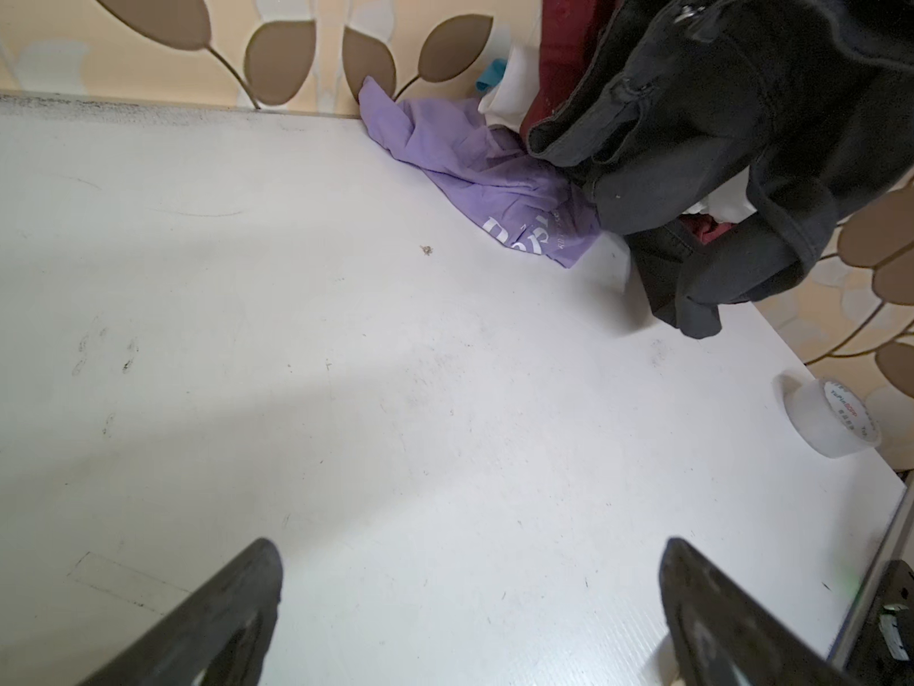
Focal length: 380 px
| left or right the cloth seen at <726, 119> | right |
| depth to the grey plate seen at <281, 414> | grey plate not visible |
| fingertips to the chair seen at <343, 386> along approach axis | not in the image |
